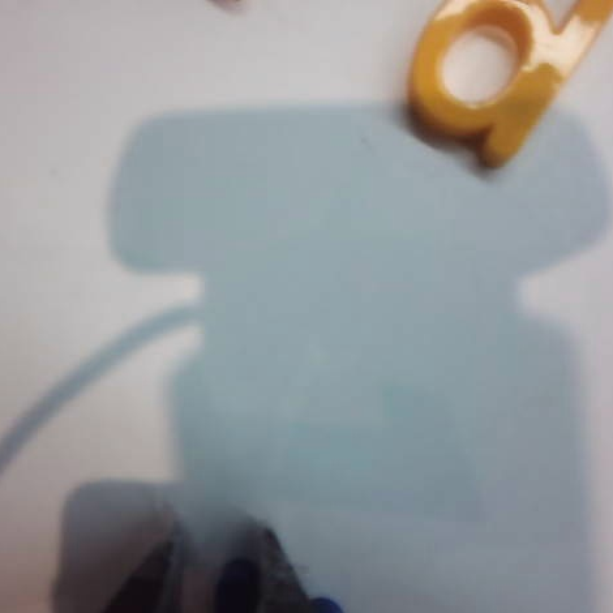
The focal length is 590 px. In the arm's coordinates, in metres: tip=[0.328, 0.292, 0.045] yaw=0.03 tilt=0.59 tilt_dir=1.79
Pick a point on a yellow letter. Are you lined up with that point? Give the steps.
Yellow letter: pixel (549, 51)
Where the gripper would land: (229, 526)
Error right in the picture ≈ 0.049 m
Error up in the picture ≈ 0.078 m
Picture right, in the arm's axes = (cos(yaw), sin(yaw)) = (cos(0.03), sin(0.03)) = (1.000, 0.030)
Picture up, in the arm's axes = (-sin(yaw), cos(yaw)) = (-0.030, 1.000)
Move = error right · picture right + error up · picture up = 0.049 · (1.000, 0.030) + 0.078 · (-0.030, 1.000) = (0.047, 0.079) m
Goal = tip + move = (0.328, 0.292) + (0.047, 0.079) = (0.375, 0.371) m
Distance to move = √(0.047² + 0.079²) = 0.092 m
Lined up (within 0.02 m)? 0.092 ≥ 0.02, so no
